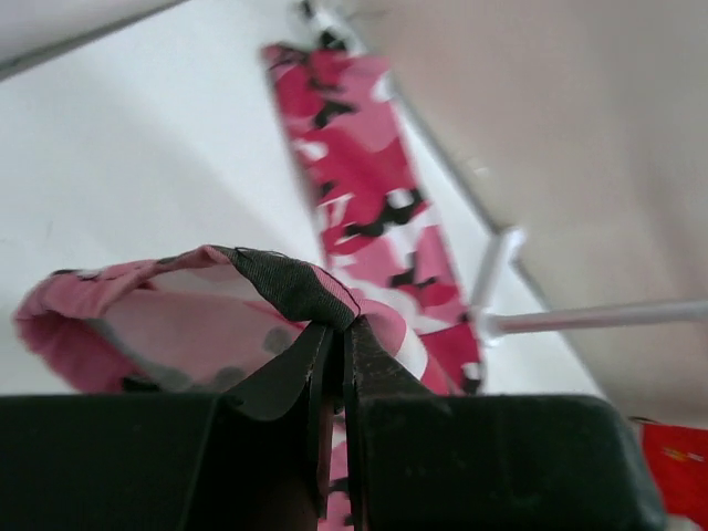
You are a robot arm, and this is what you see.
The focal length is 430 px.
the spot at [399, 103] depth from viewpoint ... 0.592 m
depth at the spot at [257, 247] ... 0.410 m
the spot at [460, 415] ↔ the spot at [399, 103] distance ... 0.612 m
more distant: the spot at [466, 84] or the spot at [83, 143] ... The spot at [466, 84]
